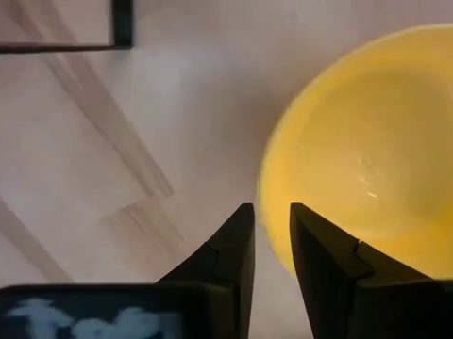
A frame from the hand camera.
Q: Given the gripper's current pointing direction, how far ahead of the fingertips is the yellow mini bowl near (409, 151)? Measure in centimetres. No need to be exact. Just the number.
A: 6
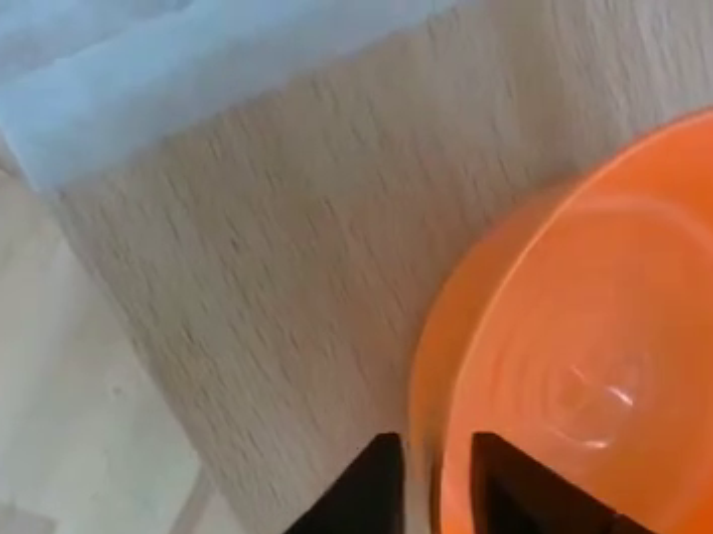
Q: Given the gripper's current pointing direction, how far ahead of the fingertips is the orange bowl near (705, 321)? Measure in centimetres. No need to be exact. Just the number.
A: 5
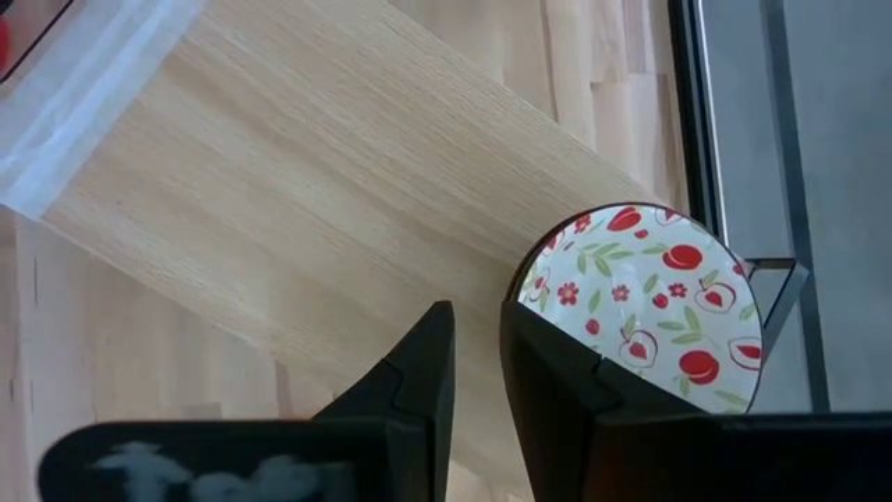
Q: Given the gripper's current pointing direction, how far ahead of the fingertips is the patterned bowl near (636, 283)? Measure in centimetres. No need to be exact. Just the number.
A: 11
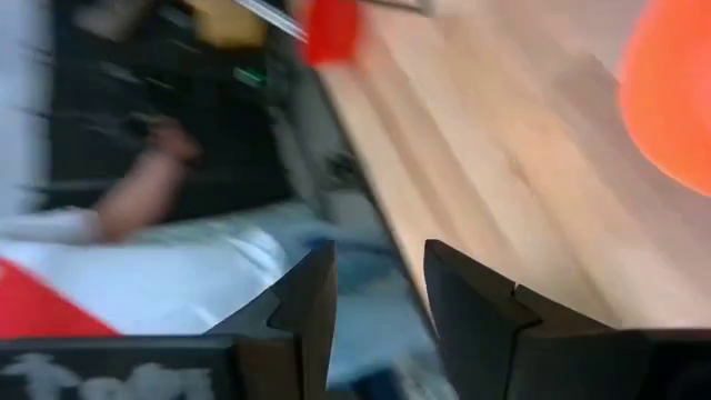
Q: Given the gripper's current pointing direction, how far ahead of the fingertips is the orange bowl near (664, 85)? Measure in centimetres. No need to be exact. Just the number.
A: 10
